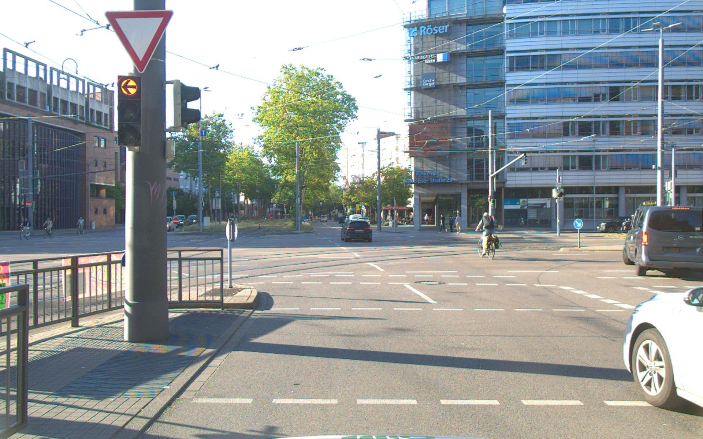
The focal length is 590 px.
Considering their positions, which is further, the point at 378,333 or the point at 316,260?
the point at 316,260

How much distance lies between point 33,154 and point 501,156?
52618 millimetres

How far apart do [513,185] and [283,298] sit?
52361mm

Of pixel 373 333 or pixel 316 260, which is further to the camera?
pixel 316 260

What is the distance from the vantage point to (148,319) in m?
7.29

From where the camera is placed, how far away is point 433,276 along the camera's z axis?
15.5 metres

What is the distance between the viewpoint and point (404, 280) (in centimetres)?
1468

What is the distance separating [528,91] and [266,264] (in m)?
47.3

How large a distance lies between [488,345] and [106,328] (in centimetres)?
519

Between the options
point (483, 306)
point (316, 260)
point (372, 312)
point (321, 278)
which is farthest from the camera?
point (316, 260)

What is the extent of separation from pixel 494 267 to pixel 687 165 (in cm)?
4996

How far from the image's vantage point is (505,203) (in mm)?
62850

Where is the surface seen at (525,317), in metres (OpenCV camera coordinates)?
(2.65, 1.53, 9.30)

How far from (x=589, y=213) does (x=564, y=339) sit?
187 feet

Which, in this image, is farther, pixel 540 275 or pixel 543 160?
pixel 543 160

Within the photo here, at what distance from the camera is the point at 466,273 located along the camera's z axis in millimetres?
16324

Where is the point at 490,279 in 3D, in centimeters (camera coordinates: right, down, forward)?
(333, 152, 1480)

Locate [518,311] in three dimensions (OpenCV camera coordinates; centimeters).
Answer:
(269, 152, 986)

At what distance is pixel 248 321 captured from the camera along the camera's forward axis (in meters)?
8.81

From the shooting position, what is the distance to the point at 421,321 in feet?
28.9

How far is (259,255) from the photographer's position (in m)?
25.0

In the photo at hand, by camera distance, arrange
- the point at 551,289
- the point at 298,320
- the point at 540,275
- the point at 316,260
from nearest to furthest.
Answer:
the point at 298,320, the point at 551,289, the point at 540,275, the point at 316,260

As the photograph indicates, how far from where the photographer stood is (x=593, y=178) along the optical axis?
59184mm
